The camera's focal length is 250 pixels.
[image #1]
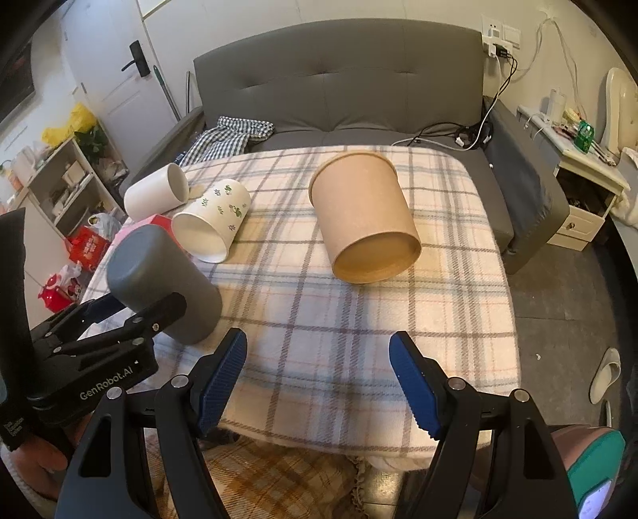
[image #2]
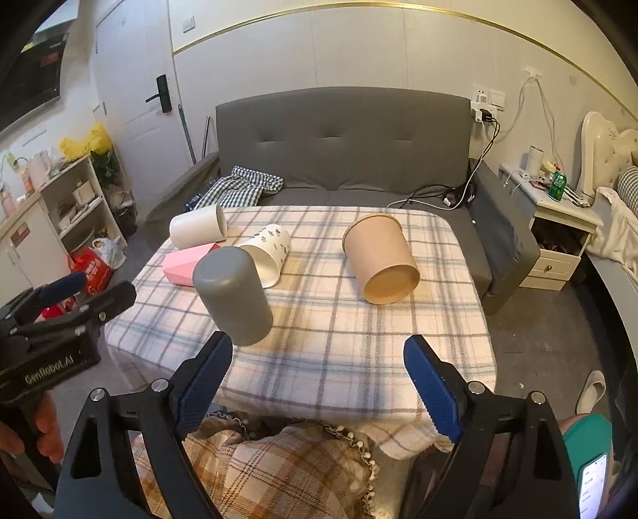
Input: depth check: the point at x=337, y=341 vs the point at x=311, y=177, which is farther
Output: The point at x=311, y=177
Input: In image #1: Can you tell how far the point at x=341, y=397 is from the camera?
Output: 16.4 cm
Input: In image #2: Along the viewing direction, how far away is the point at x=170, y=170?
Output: 134.4 cm
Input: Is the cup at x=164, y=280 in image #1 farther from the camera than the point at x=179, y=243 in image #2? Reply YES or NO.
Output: NO
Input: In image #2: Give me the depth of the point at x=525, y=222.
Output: 53.5 cm
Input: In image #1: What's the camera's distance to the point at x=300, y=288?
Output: 22.5 cm
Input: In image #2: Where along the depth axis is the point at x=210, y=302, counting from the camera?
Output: 22.6 cm
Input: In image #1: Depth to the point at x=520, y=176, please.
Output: 44.0 cm
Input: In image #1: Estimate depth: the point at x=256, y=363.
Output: 18.9 cm
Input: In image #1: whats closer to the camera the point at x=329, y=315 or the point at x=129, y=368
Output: The point at x=129, y=368
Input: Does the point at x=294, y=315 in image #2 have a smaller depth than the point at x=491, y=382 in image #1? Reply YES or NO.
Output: NO
